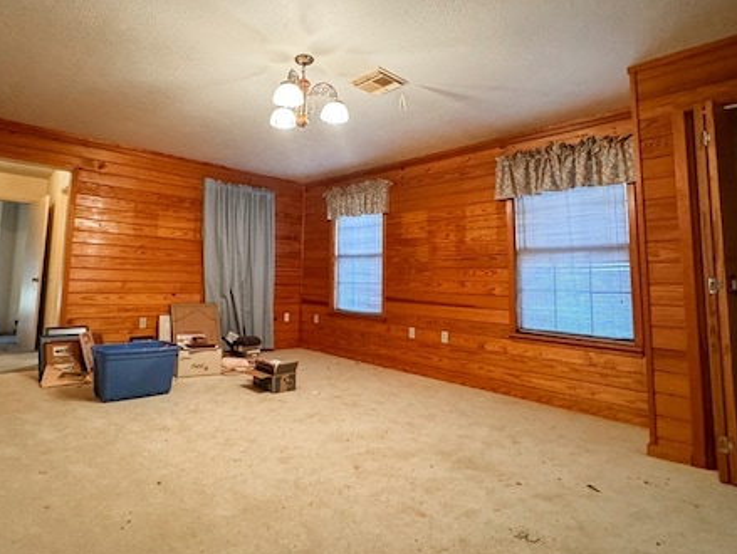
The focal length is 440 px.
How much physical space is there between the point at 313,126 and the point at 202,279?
227 cm

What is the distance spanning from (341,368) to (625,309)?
254 centimetres

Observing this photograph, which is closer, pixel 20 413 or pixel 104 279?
pixel 20 413

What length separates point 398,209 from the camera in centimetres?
490

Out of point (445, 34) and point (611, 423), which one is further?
point (611, 423)

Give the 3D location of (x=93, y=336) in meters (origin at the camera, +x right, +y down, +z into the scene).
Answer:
(-2.69, 0.58, 3.95)

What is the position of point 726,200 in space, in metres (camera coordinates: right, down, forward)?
(1.78, -0.41, 2.47)

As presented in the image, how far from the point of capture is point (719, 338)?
2433 millimetres

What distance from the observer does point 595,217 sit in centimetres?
370

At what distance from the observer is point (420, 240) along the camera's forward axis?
15.4 feet

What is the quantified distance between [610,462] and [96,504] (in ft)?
8.23

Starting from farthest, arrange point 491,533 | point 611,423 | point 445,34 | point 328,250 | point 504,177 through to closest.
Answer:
point 328,250 > point 504,177 > point 611,423 > point 445,34 > point 491,533

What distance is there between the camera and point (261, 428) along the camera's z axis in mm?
2732

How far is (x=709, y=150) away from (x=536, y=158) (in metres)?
1.50

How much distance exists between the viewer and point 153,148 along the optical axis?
13.8 feet

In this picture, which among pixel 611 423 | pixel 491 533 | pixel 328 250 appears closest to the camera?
pixel 491 533

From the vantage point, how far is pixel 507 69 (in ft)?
9.06

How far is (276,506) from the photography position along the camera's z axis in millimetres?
1843

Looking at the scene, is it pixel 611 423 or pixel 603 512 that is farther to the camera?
pixel 611 423

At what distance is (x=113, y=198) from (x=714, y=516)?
15.8 ft

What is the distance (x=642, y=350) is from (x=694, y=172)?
4.52 feet

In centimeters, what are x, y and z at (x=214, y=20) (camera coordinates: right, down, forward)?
(-80, -132, 205)

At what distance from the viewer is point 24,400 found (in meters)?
2.90
